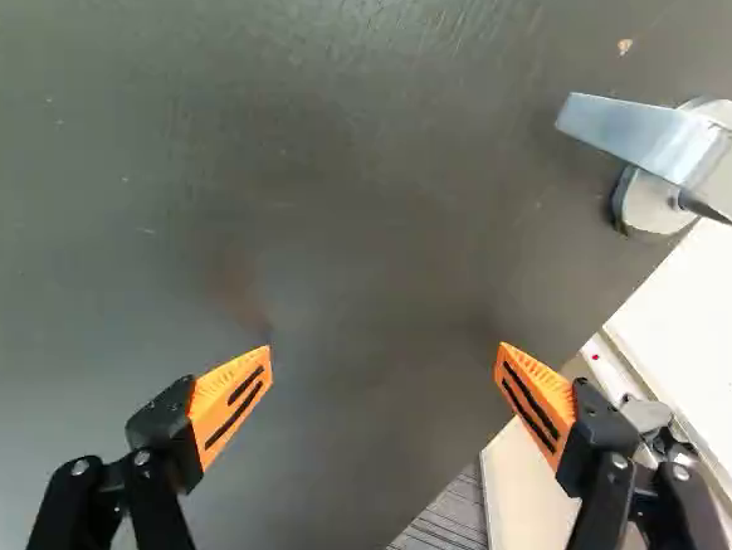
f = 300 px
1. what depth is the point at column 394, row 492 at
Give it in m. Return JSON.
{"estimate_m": 0.342}
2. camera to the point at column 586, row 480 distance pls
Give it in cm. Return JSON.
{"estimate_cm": 10.1}
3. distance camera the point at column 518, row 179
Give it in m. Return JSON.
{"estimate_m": 0.160}
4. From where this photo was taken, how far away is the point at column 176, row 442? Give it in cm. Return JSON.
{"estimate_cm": 10.8}
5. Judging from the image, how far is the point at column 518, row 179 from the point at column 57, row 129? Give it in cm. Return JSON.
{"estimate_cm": 19.8}
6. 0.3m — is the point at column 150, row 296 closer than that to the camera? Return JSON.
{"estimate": true}
